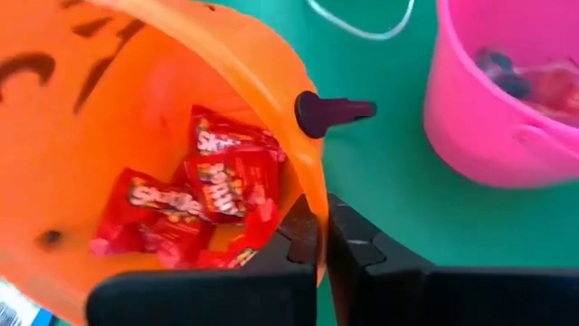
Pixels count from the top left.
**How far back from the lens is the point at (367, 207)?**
8.9 inches

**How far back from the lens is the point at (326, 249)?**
3.5 inches

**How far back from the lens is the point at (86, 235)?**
6.0 inches

